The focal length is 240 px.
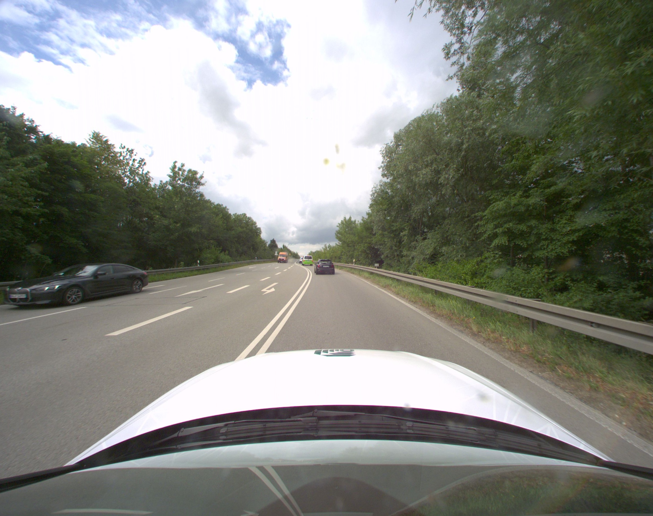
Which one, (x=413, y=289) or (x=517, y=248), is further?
(x=517, y=248)

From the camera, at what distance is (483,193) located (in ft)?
40.5

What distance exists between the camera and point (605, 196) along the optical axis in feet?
29.5

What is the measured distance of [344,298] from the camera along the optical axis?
9.04m

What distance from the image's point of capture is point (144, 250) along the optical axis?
30.3 m

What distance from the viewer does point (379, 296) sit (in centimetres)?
925

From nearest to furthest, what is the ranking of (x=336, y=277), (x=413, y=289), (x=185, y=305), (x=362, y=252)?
(x=185, y=305) → (x=413, y=289) → (x=336, y=277) → (x=362, y=252)

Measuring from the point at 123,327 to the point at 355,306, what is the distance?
5.85 metres

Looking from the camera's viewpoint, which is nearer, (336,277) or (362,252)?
(336,277)

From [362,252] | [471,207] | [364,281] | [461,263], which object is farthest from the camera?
[362,252]

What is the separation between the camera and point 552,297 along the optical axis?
6.10 metres

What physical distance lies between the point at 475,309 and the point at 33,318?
11.8m

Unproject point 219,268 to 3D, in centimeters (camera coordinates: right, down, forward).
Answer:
(-1343, 141, 2931)

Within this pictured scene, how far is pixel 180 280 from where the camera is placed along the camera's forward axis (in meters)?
18.2

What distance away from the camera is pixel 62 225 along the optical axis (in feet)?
56.4

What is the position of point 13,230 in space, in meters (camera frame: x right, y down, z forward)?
(-16.86, -1.35, 12.96)

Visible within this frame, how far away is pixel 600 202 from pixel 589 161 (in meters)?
7.89

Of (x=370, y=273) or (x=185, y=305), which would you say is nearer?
(x=185, y=305)

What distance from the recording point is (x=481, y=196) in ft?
40.0

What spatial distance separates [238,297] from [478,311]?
8.04 m

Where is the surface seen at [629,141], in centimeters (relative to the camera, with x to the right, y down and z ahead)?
(304, -115, 249)

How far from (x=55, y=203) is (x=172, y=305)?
1746 centimetres

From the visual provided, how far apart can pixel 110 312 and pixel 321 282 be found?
9.76 meters
